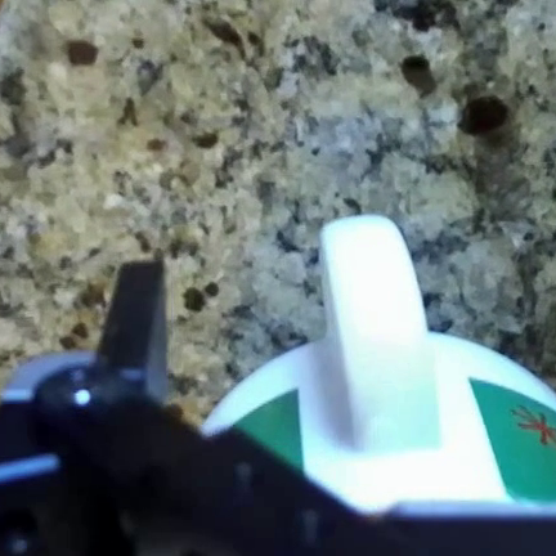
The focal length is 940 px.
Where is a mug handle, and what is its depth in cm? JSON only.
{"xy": [379, 350], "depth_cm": 18.0}
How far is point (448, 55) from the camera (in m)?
0.235
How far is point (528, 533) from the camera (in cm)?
9.3
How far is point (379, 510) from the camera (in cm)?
17.4
